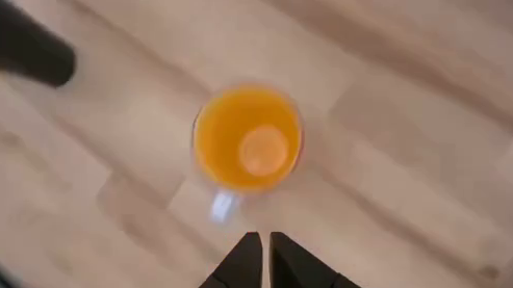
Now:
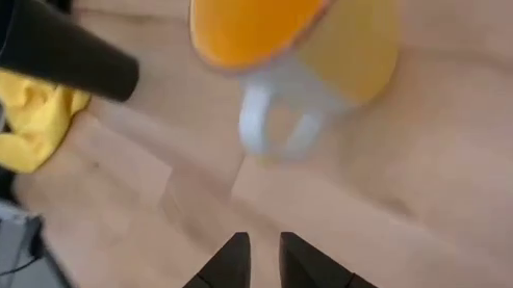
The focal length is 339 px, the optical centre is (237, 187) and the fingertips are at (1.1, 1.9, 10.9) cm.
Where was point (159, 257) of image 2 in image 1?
[95, 241]
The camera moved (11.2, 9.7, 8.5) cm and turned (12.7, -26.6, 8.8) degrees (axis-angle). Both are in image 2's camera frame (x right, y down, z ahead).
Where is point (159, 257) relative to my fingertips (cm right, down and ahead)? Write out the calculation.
In image 1: (95, 241)
Lens distortion: small
Corrected for the turn = (95, 241) rotated by (-12.7, 26.6, -8.8) degrees = (272, 325)
Shift in x = 272 - 159 = 113 px
Pixels from centre = 272 - 237 = 35 px
Depth = (focal length · move right - pixels from centre · move ahead) / shift = (339 · 11.2 - 35 · 8.5) / 113 = (3796.8 - 297.5) / 113 = 3499.3 / 113 = 31.0 cm
Right of the camera = (x - centre x) · depth / focal length = (159 - 237) · 31.0 / 339 = -7.1 cm
Down from the camera = (y - centre y) · depth / focal length = (257 - 187) · 31.0 / 339 = 6.4 cm
From the fingertips = (right, down, depth) - fingertips = (-7.1, 6.4, 31.0) - (1.1, 1.9, 10.9) = (-8.2, 4.5, 20.1) cm
Between the fingers? no
